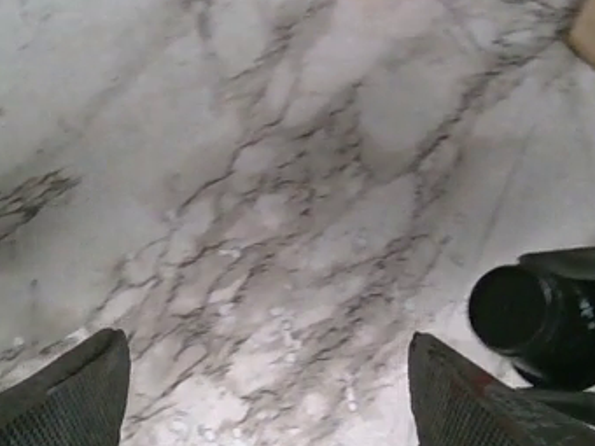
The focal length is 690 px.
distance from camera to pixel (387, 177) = 34.8 centimetres
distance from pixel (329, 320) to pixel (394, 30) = 16.4 centimetres
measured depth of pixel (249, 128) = 33.6 centimetres
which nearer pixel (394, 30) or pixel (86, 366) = Pixel (86, 366)
